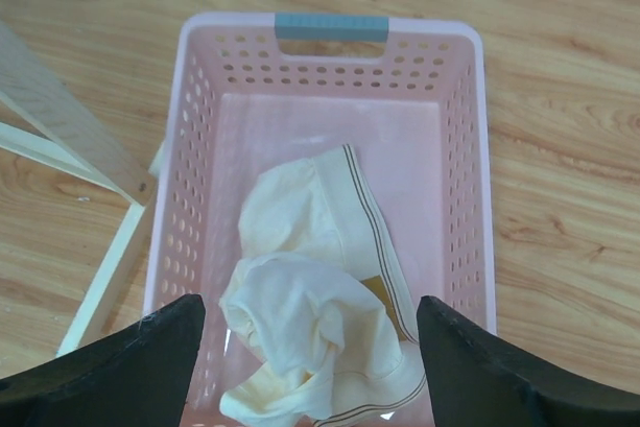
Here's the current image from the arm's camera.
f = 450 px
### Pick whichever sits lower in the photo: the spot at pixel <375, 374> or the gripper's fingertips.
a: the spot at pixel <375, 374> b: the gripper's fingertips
a

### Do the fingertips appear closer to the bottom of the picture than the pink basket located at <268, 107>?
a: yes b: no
a

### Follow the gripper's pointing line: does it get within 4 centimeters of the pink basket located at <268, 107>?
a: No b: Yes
a

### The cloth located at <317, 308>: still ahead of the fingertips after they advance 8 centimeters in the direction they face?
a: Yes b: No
b

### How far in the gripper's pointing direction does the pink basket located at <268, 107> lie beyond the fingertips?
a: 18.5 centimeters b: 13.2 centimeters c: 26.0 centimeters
c

